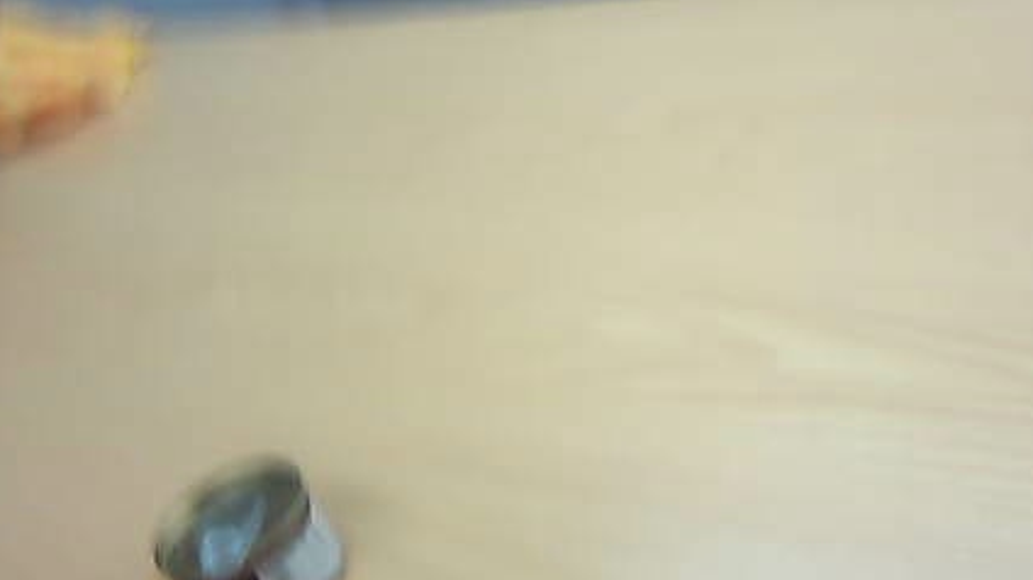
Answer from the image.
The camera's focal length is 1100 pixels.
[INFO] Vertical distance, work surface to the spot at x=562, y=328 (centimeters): 0.0
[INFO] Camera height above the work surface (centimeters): 28.1
